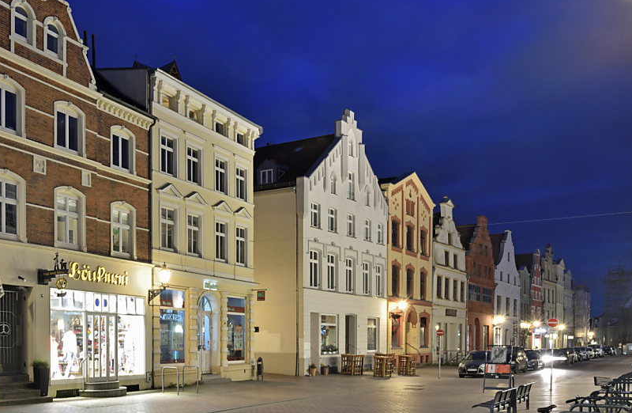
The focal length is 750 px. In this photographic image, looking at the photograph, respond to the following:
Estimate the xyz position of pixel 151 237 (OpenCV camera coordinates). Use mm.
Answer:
(-6020, 1140, 27129)

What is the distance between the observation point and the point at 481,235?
2621 inches

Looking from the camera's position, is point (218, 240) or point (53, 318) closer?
point (53, 318)

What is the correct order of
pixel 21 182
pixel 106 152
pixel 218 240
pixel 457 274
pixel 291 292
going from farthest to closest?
pixel 457 274 > pixel 291 292 > pixel 218 240 > pixel 106 152 > pixel 21 182

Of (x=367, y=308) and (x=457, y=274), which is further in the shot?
(x=457, y=274)

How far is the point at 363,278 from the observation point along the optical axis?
4417 centimetres

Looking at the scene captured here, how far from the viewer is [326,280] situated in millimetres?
40068

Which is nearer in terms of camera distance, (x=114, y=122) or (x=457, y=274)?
(x=114, y=122)

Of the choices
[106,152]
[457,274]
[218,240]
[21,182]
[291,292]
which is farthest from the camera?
[457,274]

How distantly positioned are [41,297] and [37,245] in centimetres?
153

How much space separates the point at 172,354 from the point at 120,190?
6725 millimetres

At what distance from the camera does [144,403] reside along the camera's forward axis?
21098 millimetres

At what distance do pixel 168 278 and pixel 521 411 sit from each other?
41.5ft

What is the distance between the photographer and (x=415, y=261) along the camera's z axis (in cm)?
5127

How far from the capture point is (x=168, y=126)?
28.3 metres

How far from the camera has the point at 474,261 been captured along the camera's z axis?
64.5m

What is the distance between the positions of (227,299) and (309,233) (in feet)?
25.1

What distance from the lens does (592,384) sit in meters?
32.3

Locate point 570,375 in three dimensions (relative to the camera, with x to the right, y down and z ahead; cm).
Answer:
(1403, 928, 4174)

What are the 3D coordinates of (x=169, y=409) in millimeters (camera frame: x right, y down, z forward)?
(-3871, 5347, 19741)

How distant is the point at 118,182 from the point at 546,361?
141 feet

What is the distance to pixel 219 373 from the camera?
30711mm

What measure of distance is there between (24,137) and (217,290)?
466 inches
